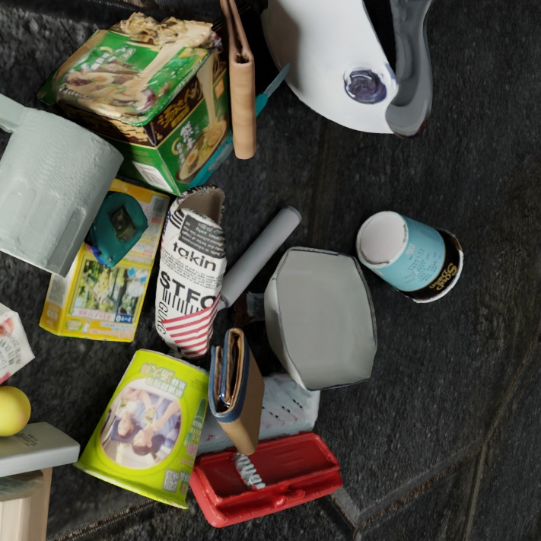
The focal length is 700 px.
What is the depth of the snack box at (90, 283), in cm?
61.2
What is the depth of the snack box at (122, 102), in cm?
56.9
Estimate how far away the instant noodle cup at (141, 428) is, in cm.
65.3
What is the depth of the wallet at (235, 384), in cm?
68.3
